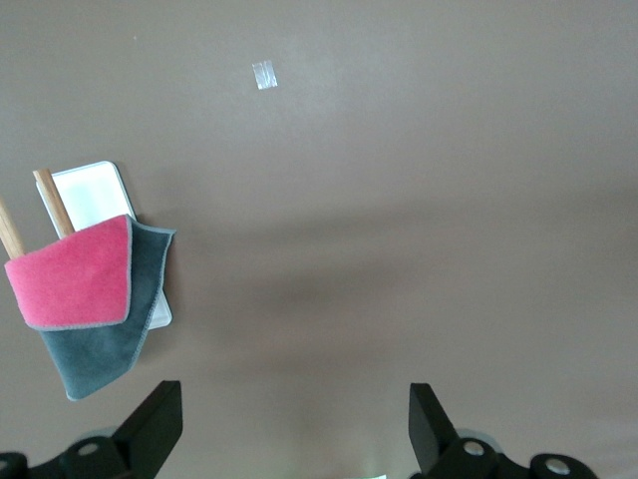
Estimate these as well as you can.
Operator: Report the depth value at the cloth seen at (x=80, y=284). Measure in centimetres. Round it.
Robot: 44 centimetres
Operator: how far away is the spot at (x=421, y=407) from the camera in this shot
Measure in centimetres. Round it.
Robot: 13 centimetres
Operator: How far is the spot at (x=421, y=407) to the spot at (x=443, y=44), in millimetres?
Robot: 483 millimetres
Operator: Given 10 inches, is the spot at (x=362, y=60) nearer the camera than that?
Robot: No
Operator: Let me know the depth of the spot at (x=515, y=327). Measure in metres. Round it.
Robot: 0.59 metres
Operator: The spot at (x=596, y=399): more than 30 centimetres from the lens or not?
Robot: Yes
